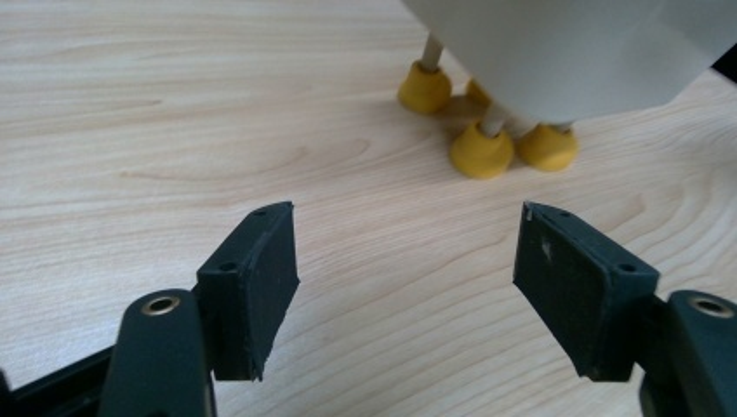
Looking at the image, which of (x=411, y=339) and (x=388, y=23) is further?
(x=388, y=23)

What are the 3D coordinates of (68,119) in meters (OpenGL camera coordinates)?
(-0.167, 0.050, -0.207)

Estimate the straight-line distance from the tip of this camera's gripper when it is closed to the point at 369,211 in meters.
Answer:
0.10

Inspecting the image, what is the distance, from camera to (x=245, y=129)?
0.23 meters

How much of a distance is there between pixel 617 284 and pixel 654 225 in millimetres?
246

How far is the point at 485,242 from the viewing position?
0.710 feet

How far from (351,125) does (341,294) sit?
0.12 m

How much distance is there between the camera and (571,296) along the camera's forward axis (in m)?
0.08

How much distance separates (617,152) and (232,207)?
300 millimetres

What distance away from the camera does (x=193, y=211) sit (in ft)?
0.62

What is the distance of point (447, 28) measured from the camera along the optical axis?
0.20m

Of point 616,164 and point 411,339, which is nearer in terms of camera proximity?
point 411,339

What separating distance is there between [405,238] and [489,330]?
6.2 centimetres

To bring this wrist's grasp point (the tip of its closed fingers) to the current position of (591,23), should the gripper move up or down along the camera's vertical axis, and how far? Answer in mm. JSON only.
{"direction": "up", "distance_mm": 78}

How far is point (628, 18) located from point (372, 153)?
5.70 inches

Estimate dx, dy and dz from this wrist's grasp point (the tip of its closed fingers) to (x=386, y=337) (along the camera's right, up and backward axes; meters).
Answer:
(-0.002, -0.050, -0.055)

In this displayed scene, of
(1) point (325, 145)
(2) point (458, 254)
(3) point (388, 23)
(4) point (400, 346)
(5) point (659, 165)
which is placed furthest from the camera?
(3) point (388, 23)

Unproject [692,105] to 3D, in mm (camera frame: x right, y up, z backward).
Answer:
(341, 110, -396)

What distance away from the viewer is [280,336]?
0.521 feet

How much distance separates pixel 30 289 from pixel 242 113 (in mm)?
141

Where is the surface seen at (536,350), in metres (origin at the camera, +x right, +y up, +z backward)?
(0.080, -0.068, -0.180)

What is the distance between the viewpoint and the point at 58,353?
138mm

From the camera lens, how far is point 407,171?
0.787ft

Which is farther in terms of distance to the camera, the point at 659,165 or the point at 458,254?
the point at 659,165

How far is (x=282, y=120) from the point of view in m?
0.24

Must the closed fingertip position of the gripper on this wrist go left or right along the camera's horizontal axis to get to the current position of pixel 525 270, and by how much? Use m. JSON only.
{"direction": "right", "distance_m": 0.031}

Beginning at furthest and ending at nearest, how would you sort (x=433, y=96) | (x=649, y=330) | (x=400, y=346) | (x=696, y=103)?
(x=696, y=103)
(x=433, y=96)
(x=400, y=346)
(x=649, y=330)
